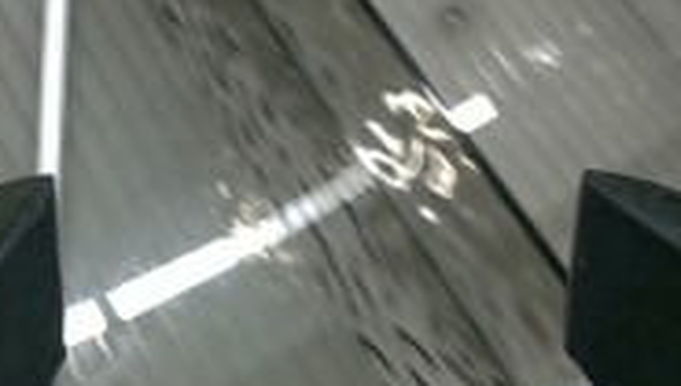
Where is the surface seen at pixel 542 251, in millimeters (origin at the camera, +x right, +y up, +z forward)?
(48, -14, 200)

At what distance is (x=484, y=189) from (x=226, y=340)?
0.095m

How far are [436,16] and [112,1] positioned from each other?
124 millimetres

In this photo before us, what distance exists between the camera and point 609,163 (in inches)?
12.06

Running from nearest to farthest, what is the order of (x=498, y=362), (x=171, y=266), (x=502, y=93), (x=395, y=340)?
(x=498, y=362), (x=395, y=340), (x=171, y=266), (x=502, y=93)

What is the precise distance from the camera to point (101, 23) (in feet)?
0.910

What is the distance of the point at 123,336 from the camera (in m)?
0.240

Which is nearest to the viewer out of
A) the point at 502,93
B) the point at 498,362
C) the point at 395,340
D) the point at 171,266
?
the point at 498,362

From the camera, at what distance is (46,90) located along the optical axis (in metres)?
0.258

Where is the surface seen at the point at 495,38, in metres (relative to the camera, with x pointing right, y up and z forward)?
(0.059, 0.060, 0.317)

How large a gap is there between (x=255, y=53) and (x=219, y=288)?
0.077 metres

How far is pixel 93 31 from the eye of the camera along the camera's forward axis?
276 millimetres

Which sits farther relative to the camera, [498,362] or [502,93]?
[502,93]

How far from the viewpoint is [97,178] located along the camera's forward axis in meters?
0.257

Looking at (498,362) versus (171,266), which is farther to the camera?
(171,266)

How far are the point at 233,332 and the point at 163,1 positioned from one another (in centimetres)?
11.5

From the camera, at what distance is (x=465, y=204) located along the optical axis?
0.718 ft

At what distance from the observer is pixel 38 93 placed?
0.860ft

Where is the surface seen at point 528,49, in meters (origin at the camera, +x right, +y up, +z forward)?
(0.072, 0.056, 0.319)

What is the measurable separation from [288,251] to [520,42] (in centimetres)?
13.0

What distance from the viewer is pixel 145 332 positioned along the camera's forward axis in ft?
0.795

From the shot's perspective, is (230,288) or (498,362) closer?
(498,362)

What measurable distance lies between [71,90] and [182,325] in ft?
0.295
